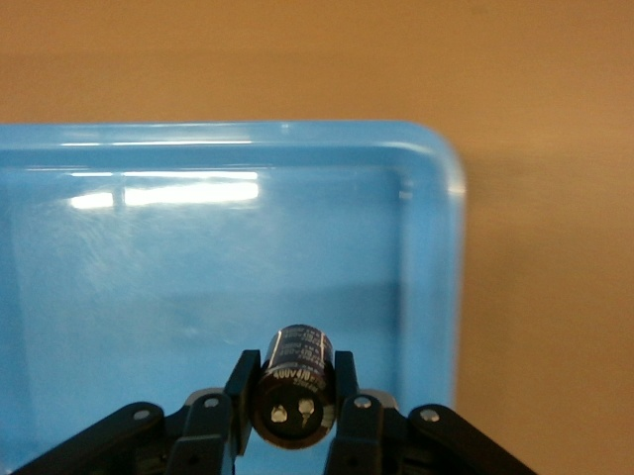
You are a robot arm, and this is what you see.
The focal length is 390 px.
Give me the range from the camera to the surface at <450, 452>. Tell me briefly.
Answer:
Estimated at 9.5 cm.
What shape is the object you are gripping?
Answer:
It is a short cylinder with a flat, round end.
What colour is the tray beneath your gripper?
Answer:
Light blue
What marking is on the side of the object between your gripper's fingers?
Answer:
Pale printed text and a stripe
